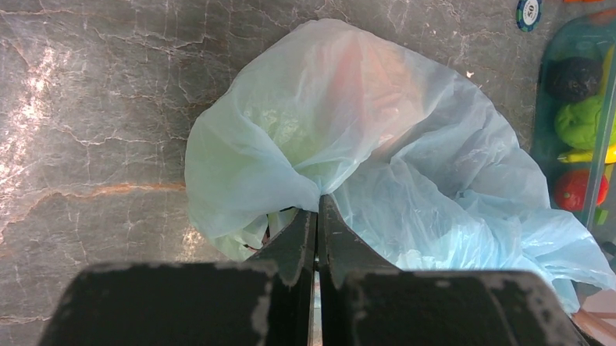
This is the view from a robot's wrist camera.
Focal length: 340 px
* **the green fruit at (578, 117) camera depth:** 0.386 m
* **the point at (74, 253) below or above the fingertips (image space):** below
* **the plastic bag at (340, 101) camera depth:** 0.167 m
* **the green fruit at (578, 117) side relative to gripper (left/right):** right
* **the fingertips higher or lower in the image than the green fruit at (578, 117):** lower
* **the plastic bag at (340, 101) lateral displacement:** right: 0.011 m
